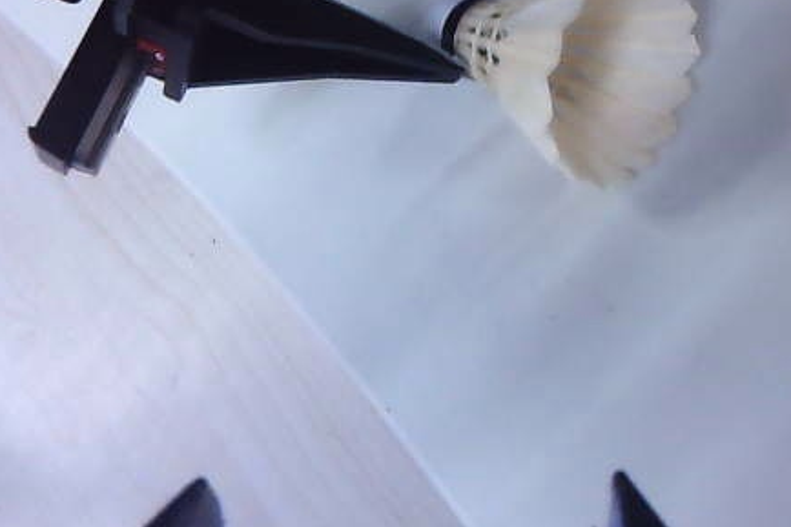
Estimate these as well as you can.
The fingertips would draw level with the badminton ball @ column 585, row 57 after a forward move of 161 millimetres.
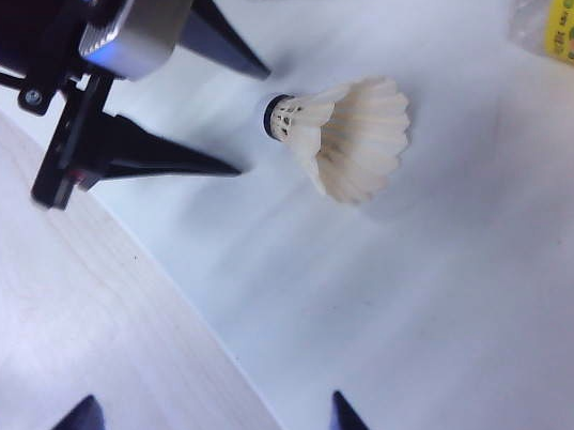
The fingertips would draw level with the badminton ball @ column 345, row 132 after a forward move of 194 millimetres.
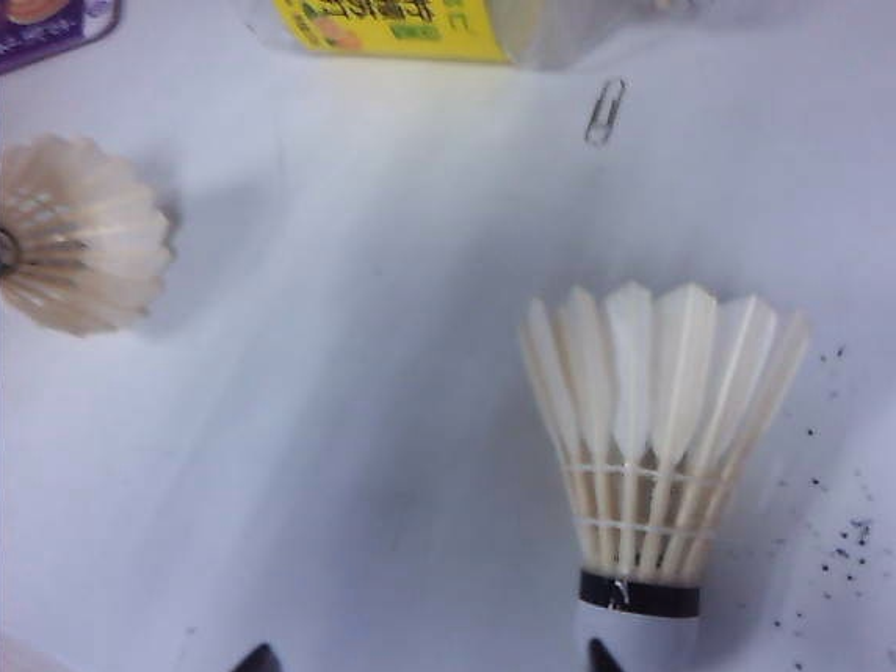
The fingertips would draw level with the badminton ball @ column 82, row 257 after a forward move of 166 millimetres.
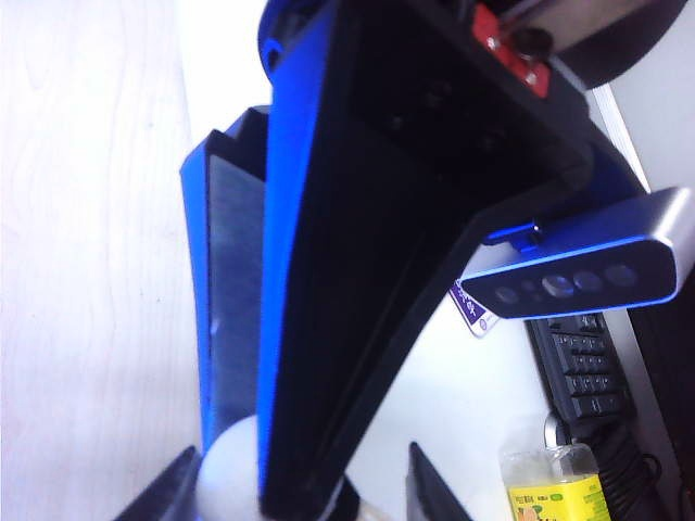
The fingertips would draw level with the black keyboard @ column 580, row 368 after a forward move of 284 millimetres.
